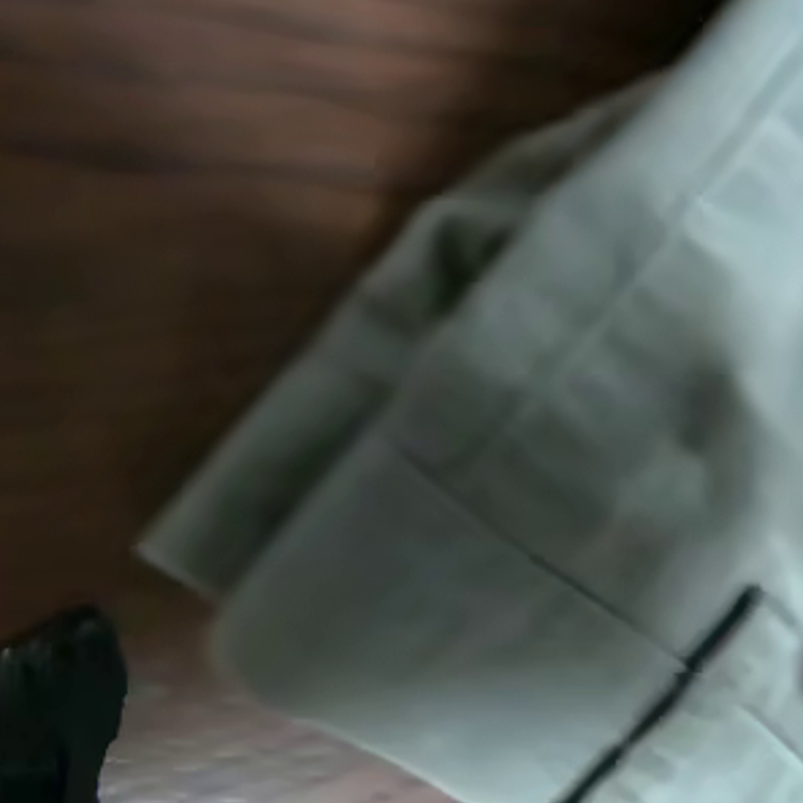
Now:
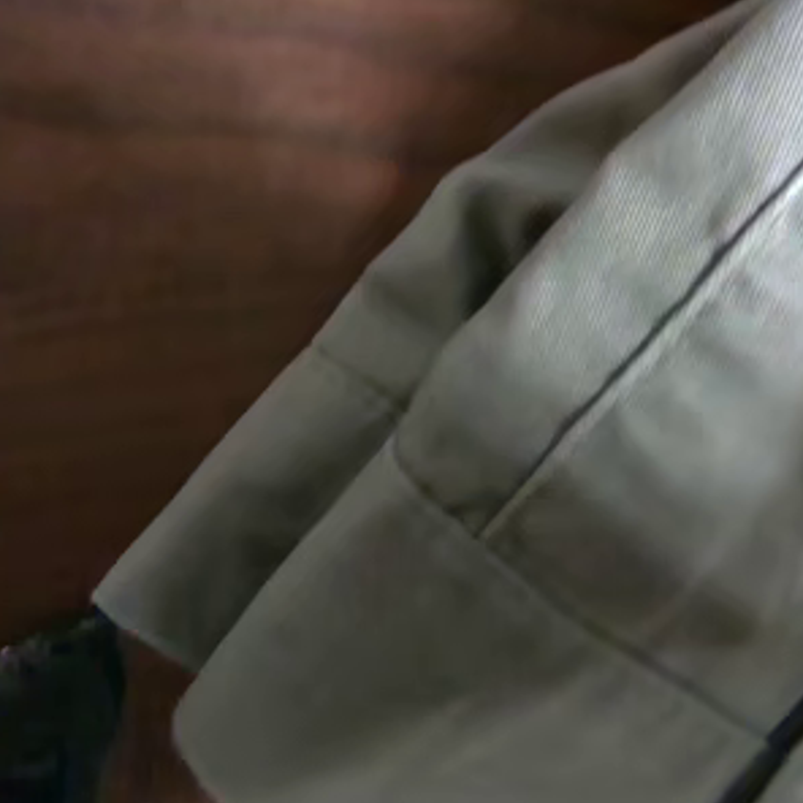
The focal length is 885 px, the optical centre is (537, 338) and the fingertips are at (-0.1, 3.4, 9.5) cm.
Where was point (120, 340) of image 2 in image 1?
[154, 343]
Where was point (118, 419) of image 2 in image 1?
[151, 408]
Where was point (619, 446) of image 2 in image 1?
[557, 421]
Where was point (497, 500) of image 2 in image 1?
[463, 465]
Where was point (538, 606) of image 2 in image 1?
[496, 547]
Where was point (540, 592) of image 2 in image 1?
[498, 536]
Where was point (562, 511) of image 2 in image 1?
[514, 473]
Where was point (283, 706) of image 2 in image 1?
[299, 627]
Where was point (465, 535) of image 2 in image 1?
[439, 493]
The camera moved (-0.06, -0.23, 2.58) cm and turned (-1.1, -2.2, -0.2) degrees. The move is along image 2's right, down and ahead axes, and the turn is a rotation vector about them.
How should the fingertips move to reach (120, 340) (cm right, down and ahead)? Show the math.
Same point in image 1: (154, 343)
Lens distortion: small
Corrected for the turn = (154, 343) rotated by (1.1, 2.2, 0.2) degrees = (194, 325)
Shift in x = 194 - 120 = 74 px
Pixels from centre = 194 - 537 = -343 px
Depth = (focal length × move right - pixels from centre × move ahead) / shift = (885 × (-0.06) - (-343) × 2.58) / 74 = (-53.1 - (-884.94)) / 74 = 831.84 / 74 = 11.2 cm
Right of the camera = (x - centre x) × depth / focal length = (120 - 537) × 11.2 / 885 = -5.3 cm
Down from the camera = (y - centre y) × depth / focal length = (340 - 338) × 11.2 / 885 = 0.0 cm
From the fingertips = (right, down, depth) - fingertips = (-5.3, 0.0, 11.2) - (-0.1, 3.4, 9.5) = (-5.2, -3.4, 1.7) cm
Between the fingers? no
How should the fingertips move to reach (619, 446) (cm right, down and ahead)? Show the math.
Same point in image 1: (557, 421)
Lens distortion: small
Corrected for the turn = (557, 421) rotated by (1.1, 2.2, 0.2) degrees = (591, 404)
Shift in y = 404 - 446 = -42 px
Pixels from centre = 404 - 338 = 66 px
Depth = (focal length × move down - pixels from centre × move ahead) / shift = (885 × (-0.23) - 66 × 2.58) / (-42) = (-203.55 - 170.28) / (-42) = -373.83 / (-42) = 8.9 cm
Right of the camera = (x - centre x) × depth / focal length = (619 - 537) × 8.9 / 885 = 0.8 cm
Down from the camera = (y - centre y) × depth / focal length = (446 - 338) × 8.9 / 885 = 1.1 cm
From the fingertips = (right, down, depth) - fingertips = (0.8, 1.1, 8.9) - (-0.1, 3.4, 9.5) = (0.9, -2.3, -0.6) cm
Between the fingers? no
